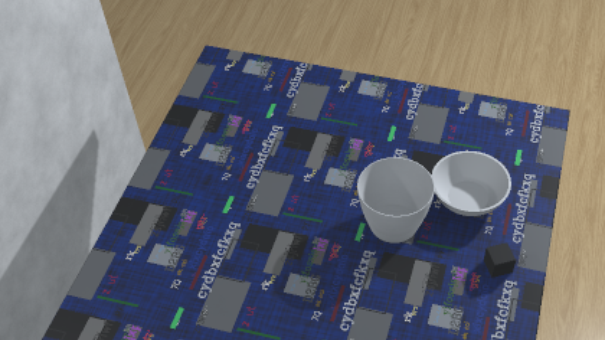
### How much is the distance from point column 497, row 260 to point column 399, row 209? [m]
Around 0.147 m

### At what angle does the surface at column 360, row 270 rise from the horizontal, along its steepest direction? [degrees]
Around 0 degrees

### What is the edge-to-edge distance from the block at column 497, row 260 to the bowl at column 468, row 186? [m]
Around 0.047 m

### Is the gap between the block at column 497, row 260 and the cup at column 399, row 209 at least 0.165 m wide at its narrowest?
No

